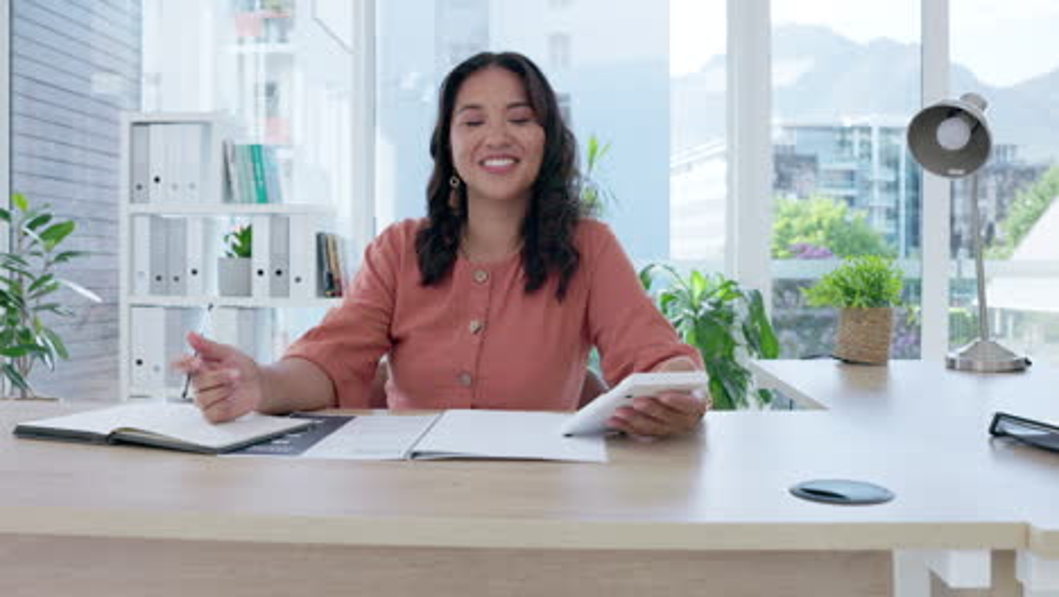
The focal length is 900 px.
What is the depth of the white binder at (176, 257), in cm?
327.9
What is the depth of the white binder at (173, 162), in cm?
319.3
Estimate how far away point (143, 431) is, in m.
1.118
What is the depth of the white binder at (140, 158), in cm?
320.9
